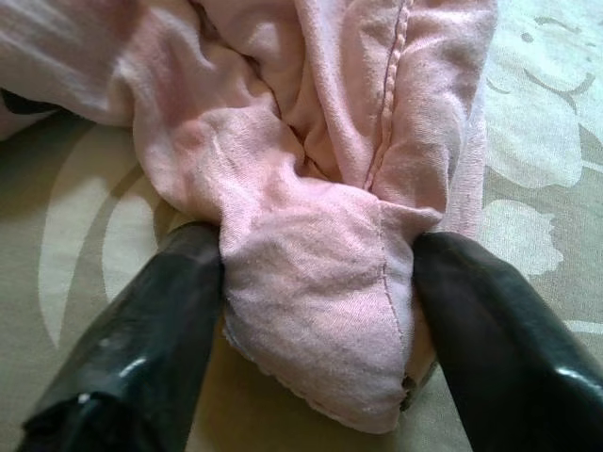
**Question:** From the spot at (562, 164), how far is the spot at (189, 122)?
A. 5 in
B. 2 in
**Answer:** A.

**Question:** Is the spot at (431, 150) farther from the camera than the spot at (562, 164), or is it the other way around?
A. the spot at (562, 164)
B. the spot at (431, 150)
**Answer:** A.

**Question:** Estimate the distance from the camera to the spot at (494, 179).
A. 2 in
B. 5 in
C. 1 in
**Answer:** B.

